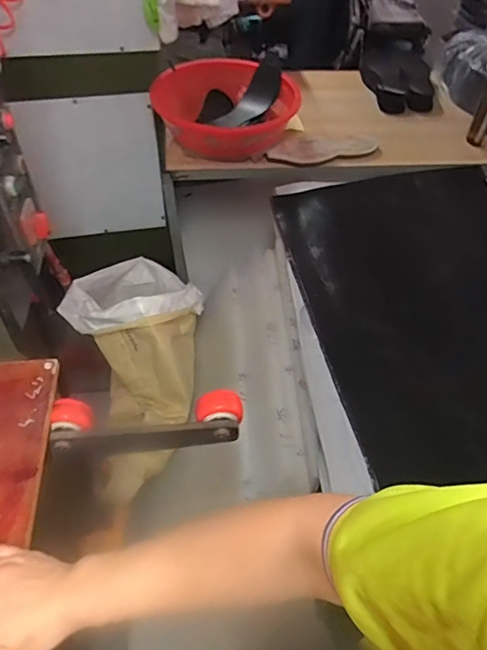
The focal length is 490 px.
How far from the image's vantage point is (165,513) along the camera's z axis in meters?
1.216

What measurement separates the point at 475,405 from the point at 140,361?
754mm

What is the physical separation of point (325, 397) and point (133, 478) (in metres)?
0.613

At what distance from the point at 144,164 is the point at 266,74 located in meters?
0.460

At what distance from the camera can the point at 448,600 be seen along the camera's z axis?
241 mm

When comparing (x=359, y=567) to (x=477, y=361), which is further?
(x=477, y=361)

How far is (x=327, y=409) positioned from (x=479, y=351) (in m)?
0.327

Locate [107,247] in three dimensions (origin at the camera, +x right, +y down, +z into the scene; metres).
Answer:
(-0.479, -0.273, 1.729)

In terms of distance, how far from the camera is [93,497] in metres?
1.223

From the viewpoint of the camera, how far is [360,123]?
163.6 centimetres

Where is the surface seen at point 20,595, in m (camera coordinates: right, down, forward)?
(-0.177, 0.214, 0.390)

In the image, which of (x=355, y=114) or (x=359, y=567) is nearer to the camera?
(x=359, y=567)

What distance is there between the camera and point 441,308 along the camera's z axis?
0.993 metres

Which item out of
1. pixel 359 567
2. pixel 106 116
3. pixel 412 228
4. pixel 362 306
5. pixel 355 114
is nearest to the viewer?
pixel 359 567

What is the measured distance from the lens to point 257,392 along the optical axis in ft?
3.366

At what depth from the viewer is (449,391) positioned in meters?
0.868

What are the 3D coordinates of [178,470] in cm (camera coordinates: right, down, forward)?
(-15.9, 35.9, 121.2)

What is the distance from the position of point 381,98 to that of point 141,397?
49.56 inches

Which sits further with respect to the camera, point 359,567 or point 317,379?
point 317,379

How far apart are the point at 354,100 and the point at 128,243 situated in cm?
91.5

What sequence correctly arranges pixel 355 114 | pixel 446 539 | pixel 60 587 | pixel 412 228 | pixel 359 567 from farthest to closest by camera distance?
pixel 355 114
pixel 412 228
pixel 60 587
pixel 359 567
pixel 446 539

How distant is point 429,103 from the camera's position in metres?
1.598

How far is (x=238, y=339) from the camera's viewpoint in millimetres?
1160
